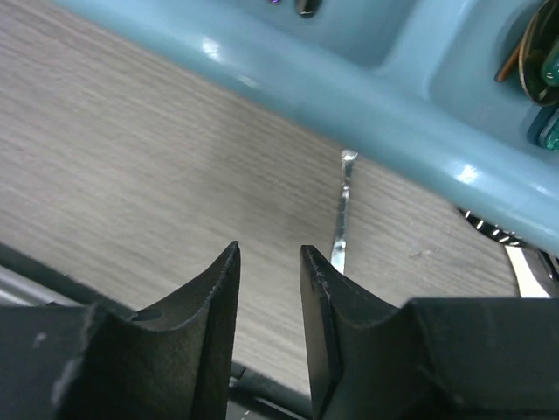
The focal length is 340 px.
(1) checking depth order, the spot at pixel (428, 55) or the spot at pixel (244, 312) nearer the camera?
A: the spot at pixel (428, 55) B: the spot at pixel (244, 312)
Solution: A
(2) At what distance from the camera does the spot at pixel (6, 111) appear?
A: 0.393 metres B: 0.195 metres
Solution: B
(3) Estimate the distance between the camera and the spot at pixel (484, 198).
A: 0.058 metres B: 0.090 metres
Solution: B
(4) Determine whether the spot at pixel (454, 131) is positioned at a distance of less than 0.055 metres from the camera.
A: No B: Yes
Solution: A
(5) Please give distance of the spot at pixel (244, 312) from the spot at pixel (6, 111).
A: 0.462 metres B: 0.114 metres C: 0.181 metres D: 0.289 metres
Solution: C
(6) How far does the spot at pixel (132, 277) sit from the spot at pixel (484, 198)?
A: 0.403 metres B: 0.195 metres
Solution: B
